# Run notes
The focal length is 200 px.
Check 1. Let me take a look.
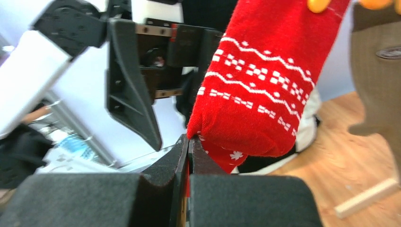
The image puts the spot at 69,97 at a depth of 662 mm.
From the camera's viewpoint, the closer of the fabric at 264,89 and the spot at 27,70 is the fabric at 264,89.
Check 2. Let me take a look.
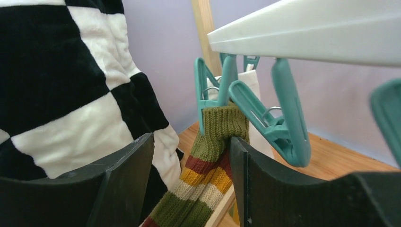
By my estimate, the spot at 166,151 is 507 mm from the camera.
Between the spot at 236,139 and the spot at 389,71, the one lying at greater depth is the spot at 389,71.
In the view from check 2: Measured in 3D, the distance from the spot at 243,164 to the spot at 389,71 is 470 mm.
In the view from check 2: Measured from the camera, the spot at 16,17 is 259 mm away.
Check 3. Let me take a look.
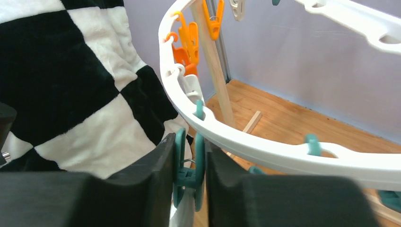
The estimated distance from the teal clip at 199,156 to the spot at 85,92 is 264 mm.
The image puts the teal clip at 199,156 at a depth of 117 mm.
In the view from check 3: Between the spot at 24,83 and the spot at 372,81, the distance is 643 mm.
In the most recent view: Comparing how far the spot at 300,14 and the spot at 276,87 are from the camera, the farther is the spot at 276,87.
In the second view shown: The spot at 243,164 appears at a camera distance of 98 mm.
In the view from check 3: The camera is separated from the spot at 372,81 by 448 mm.
